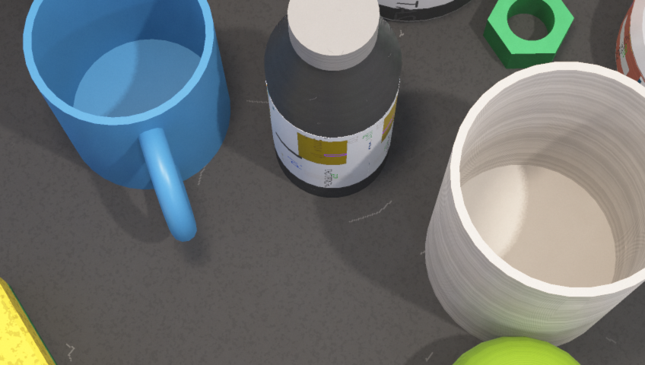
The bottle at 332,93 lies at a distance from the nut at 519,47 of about 13.1 centimetres.
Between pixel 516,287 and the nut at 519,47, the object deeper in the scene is the nut at 519,47.
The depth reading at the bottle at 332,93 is 41.8 centimetres.
